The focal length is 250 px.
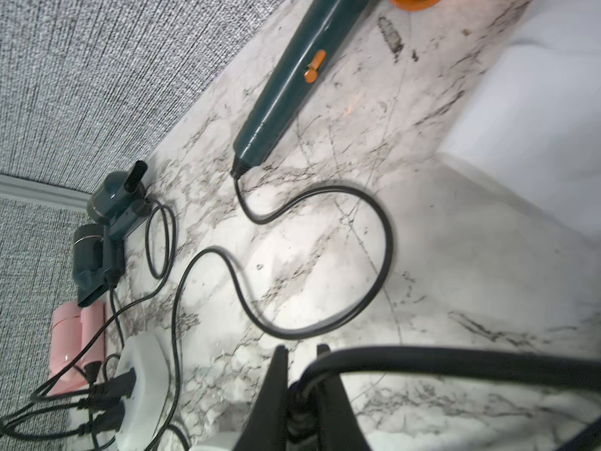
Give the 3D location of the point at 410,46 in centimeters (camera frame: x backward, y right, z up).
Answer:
(-17.3, 7.8, 11.7)

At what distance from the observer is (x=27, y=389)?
0.591 metres

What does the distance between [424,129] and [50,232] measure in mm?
925

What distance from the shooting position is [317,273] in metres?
0.196

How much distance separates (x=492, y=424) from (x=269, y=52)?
0.352m

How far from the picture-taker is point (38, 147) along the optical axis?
22.09 inches

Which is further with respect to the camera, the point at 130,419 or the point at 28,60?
the point at 28,60

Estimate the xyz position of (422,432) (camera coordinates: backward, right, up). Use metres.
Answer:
(-0.133, 0.064, -0.100)

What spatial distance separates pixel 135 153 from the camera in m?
0.596

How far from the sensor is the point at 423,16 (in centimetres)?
16.9

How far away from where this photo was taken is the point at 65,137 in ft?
1.786

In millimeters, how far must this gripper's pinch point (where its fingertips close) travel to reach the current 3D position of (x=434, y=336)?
81

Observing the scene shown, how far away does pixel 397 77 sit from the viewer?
0.177 meters

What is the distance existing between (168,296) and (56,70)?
39.2 cm

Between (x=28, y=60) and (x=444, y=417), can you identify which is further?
(x=28, y=60)

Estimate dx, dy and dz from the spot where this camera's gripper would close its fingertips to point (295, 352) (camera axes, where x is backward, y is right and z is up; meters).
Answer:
(-0.101, -0.007, -0.043)

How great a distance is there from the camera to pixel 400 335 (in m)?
0.148

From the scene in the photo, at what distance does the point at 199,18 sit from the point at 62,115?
0.358 meters

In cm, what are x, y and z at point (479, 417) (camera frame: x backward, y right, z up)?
(-11.8, 8.4, -8.4)

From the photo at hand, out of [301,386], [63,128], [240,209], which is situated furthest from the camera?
[63,128]

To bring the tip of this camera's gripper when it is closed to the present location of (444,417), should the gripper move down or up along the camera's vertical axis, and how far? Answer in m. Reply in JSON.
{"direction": "down", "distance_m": 0.042}

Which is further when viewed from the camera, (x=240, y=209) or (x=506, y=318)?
(x=240, y=209)

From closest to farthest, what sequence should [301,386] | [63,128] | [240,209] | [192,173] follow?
[301,386] < [240,209] < [192,173] < [63,128]

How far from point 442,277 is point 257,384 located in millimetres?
170

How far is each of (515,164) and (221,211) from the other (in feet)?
0.909

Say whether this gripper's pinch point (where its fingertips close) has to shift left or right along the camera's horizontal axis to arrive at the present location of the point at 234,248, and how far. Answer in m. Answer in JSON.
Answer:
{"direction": "left", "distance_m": 0.074}

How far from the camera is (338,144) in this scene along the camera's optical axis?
20.3 centimetres
